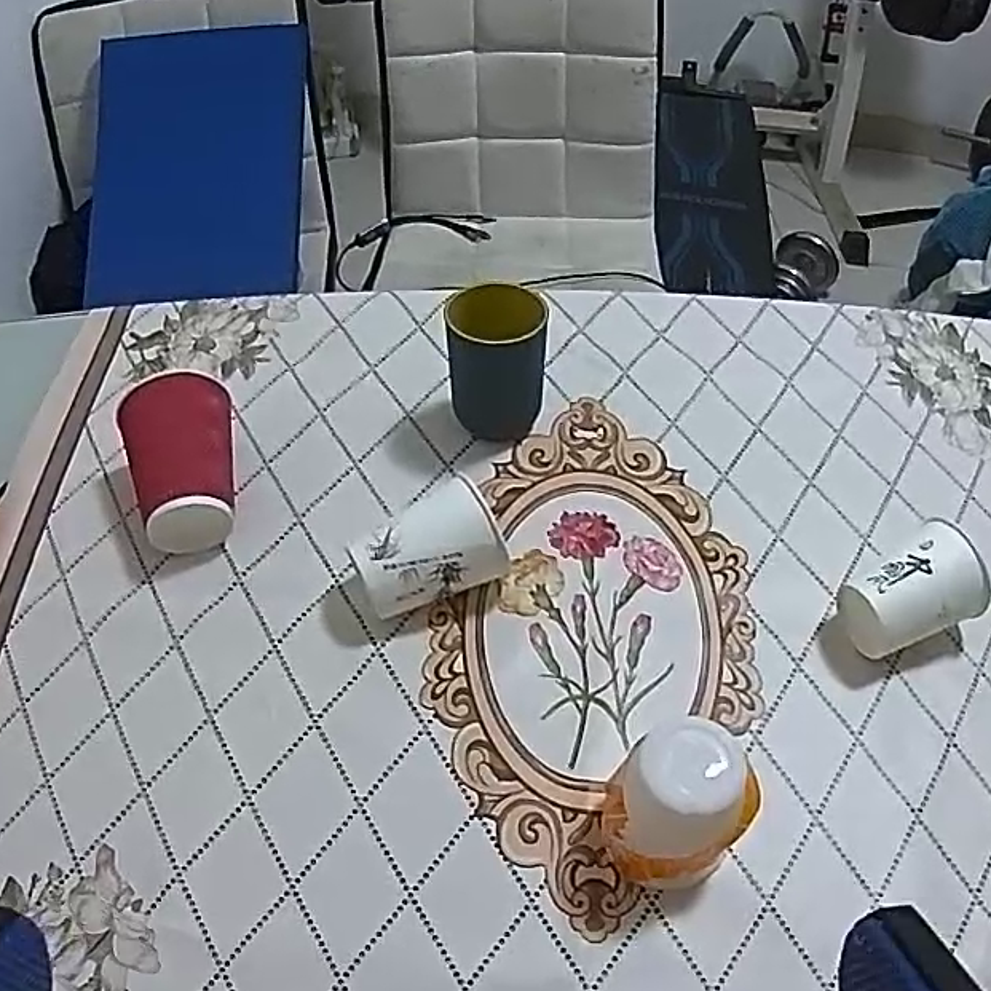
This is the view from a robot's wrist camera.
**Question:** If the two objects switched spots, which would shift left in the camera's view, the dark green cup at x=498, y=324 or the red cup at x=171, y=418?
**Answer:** the dark green cup

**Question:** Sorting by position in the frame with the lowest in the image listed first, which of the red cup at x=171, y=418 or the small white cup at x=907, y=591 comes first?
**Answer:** the small white cup

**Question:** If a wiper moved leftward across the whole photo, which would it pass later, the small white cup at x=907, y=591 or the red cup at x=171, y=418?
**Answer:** the red cup

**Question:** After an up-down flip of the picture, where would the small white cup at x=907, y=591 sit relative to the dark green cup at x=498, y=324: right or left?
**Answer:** right

